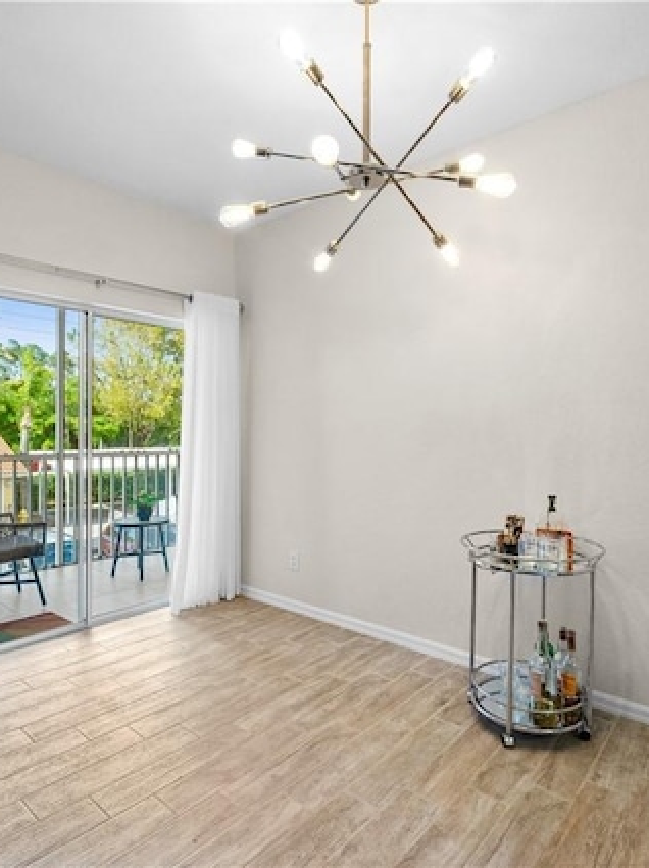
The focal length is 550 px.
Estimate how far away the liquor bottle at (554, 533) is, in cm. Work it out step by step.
Endpoints: (546, 496), (571, 570)
Actual size ≈ 32.6 cm
Size in the image = √((571 − 546)² + (570 − 496)²) = 78 px
Distance from the camera = focal length × actual size ÷ size in the image = 550 × 32.6 ÷ 78 = 229.9 cm
